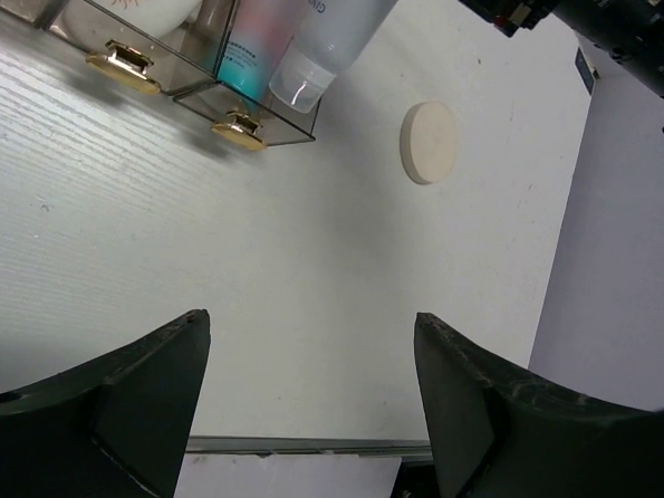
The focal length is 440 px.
Operator: so is the white tube at (337, 28) left of the tool tip or what
Robot: No.
Operator: remaining end effector advance to the white tube at (337, 28)?
Robot: Approximately 18.1 cm.
